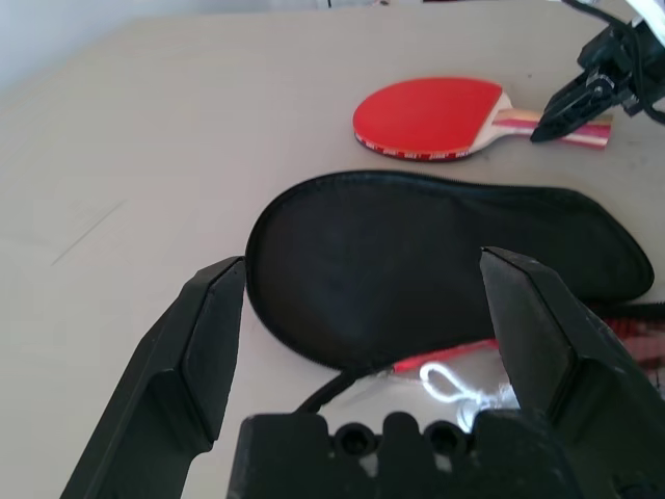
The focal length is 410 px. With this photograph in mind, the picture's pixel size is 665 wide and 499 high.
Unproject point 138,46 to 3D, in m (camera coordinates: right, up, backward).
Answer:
(-0.395, 0.415, -0.819)

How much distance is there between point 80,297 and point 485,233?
13.31 inches

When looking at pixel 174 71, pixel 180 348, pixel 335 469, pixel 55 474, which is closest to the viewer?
pixel 335 469

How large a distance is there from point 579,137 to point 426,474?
0.408 m

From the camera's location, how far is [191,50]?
0.754 metres

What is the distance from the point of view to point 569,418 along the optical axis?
7.8 cm

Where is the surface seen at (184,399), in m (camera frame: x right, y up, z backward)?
(-0.029, -0.029, -0.079)

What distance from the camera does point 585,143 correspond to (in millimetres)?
378

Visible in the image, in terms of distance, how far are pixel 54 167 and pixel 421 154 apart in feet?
1.472

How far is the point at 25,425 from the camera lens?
0.880 feet

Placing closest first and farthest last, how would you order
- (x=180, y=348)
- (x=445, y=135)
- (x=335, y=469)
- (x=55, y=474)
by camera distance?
(x=335, y=469), (x=180, y=348), (x=55, y=474), (x=445, y=135)

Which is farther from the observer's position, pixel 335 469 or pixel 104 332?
pixel 104 332

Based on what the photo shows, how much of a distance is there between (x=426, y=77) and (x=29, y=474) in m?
0.557

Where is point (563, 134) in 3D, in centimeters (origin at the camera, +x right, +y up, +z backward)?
(21.0, 10.8, -37.4)

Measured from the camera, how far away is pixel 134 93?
64.6cm

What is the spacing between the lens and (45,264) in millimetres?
380

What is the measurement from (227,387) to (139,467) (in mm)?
31

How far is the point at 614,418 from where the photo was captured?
69 millimetres

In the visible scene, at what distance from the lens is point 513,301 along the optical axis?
99mm

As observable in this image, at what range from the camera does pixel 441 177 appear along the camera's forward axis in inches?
14.28

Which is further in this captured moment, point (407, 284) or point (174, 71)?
point (174, 71)

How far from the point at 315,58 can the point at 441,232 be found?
445 millimetres

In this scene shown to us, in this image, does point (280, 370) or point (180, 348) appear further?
point (280, 370)
